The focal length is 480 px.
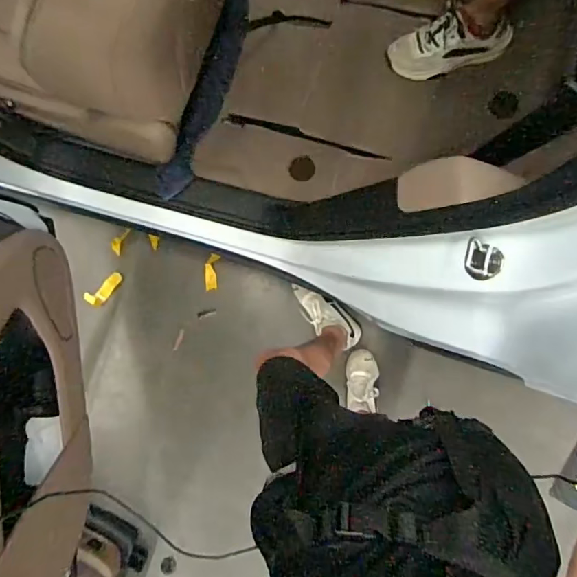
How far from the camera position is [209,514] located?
1.450 meters

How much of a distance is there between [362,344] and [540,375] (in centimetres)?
82.8

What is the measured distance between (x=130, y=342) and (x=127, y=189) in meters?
0.549

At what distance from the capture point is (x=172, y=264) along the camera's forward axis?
4.902 feet

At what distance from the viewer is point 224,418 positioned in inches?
59.26

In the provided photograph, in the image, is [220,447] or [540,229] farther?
[220,447]

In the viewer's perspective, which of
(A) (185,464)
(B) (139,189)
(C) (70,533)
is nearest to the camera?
(C) (70,533)

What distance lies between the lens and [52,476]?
2.943 feet

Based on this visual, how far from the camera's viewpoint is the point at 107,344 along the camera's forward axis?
4.807ft

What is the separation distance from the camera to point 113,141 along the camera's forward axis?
1020 millimetres

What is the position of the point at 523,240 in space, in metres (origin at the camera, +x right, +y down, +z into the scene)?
(0.290, -0.059, 0.596)

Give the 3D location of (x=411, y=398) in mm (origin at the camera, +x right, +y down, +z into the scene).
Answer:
(367, 328, 1438)

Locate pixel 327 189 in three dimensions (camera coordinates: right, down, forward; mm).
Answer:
(95, -243, 1186)

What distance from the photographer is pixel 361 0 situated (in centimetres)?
114.3

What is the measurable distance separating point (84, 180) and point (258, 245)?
42.1 cm

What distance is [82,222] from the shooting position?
4.731 feet

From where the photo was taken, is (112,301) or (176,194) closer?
(176,194)

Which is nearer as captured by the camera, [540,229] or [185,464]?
[540,229]

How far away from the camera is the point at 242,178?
1.161 metres

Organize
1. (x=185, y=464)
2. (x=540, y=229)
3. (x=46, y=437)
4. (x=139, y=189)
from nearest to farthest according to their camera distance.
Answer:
(x=540, y=229), (x=46, y=437), (x=139, y=189), (x=185, y=464)

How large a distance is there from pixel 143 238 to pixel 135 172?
1.363ft

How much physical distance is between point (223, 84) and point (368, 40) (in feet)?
1.169

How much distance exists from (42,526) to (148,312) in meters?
0.784
